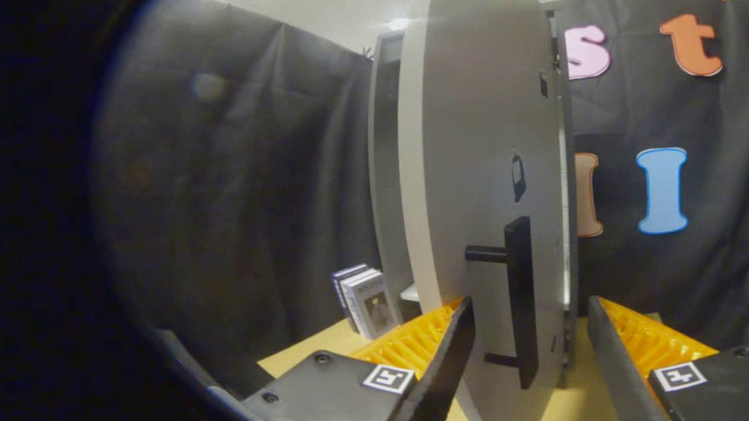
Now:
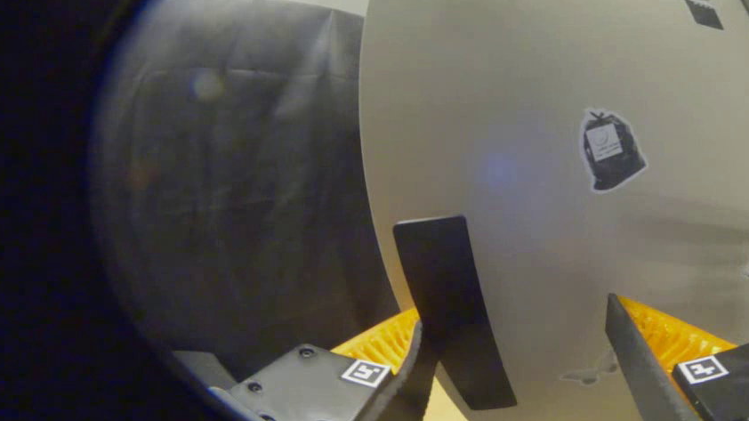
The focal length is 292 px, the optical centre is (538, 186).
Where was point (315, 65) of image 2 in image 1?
[262, 74]
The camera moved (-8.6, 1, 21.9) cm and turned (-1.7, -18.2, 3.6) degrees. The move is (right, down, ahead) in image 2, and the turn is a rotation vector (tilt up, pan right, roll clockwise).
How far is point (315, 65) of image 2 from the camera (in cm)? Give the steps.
In image 1: (262, 74)
Lens distortion: too large to triangulate
Depth ≈ 57.6 cm
